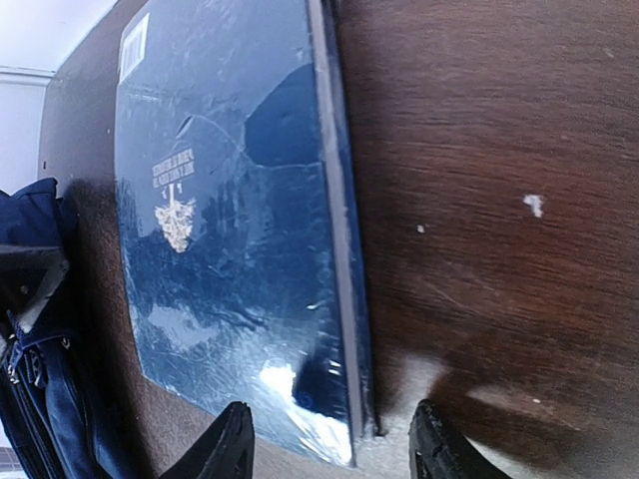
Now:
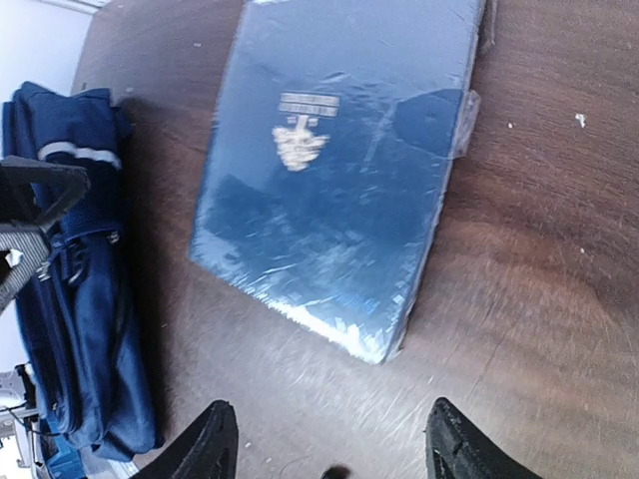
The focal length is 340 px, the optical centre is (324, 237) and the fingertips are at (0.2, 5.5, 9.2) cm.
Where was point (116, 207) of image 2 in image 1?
[67, 309]
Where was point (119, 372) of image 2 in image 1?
[101, 468]
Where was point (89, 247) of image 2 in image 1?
[43, 354]
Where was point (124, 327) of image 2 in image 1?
[90, 424]
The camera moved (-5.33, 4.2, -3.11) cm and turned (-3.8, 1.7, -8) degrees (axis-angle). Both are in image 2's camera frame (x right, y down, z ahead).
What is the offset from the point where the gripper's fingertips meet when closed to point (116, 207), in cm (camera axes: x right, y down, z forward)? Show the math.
Same point in image 1: (67, 309)
Lens distortion: too large to triangulate
Depth by eye ~ 26.0 cm
Right of the camera ~ -18.4 cm
Down from the camera ~ -2.7 cm
Offset = (right, down, depth) - fingertips = (-18.4, -2.7, 26.0) - (0.2, 5.5, 9.2) = (-18.6, -8.2, 16.8) cm
Between the fingers? no
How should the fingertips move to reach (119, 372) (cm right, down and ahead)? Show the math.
Same point in image 1: (101, 468)
Lens distortion: too large to triangulate
Depth by eye ~ 25.4 cm
Right of the camera ~ -18.8 cm
Down from the camera ~ 12.4 cm
Offset = (right, down, depth) - fingertips = (-18.8, 12.4, 25.4) - (0.2, 5.5, 9.2) = (-19.0, 6.9, 16.2) cm
Between the fingers? no
